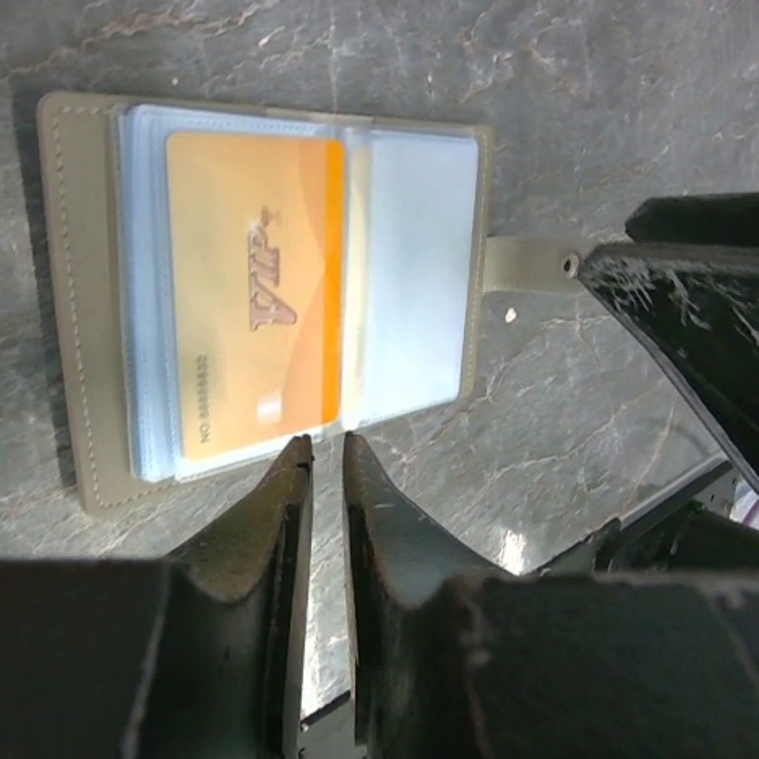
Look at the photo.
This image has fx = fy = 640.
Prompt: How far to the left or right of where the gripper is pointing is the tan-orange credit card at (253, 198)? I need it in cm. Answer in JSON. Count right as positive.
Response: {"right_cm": -1.9}

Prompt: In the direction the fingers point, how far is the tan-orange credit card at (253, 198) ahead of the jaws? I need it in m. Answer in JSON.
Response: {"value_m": 0.061}

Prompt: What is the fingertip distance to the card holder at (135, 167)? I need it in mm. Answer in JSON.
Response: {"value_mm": 81}

